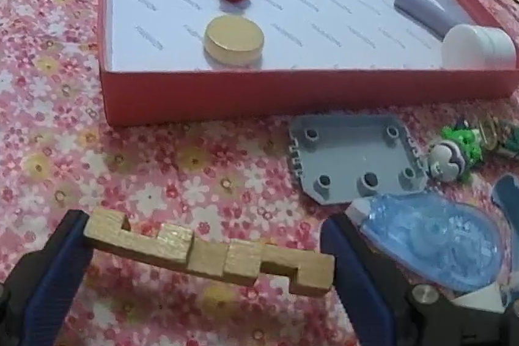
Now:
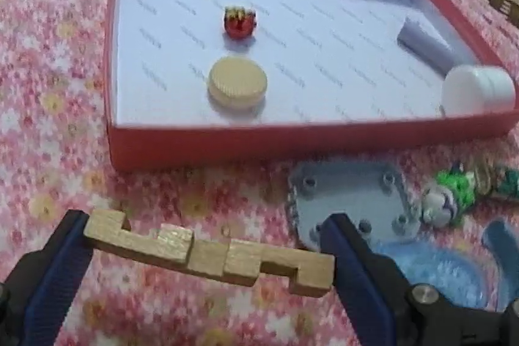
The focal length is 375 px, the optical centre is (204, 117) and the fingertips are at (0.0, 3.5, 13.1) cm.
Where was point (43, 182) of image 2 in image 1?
[36, 141]
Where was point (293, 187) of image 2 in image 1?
[294, 139]
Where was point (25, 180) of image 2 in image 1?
[17, 139]
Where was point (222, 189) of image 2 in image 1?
[221, 143]
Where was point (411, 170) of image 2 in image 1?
[415, 126]
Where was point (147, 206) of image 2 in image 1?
[143, 160]
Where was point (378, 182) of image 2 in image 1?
[382, 135]
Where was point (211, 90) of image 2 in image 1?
[207, 47]
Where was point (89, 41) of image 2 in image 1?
[84, 8]
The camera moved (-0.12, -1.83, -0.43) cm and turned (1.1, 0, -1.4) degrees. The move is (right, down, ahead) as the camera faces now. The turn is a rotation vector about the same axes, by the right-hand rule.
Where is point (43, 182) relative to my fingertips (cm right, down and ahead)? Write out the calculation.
Same point in image 1: (36, 141)
Lens distortion: too large to triangulate
Estimated depth ≈ 15.9 cm
Right of the camera ≈ -7.4 cm
Down from the camera ≈ 3.0 cm
From the fingertips = (right, down, depth) - fingertips = (-7.4, 3.0, 15.9) - (0.0, 3.5, 13.1) = (-7.4, -0.5, 2.8) cm
Between the fingers? no
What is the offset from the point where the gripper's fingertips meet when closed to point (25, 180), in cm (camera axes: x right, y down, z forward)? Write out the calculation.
Same point in image 1: (17, 139)
Lens distortion: too large to triangulate
Estimated depth ≈ 15.7 cm
Right of the camera ≈ -8.2 cm
Down from the camera ≈ 2.9 cm
From the fingertips = (right, down, depth) - fingertips = (-8.2, 2.9, 15.7) - (0.0, 3.5, 13.1) = (-8.2, -0.6, 2.6) cm
Between the fingers? no
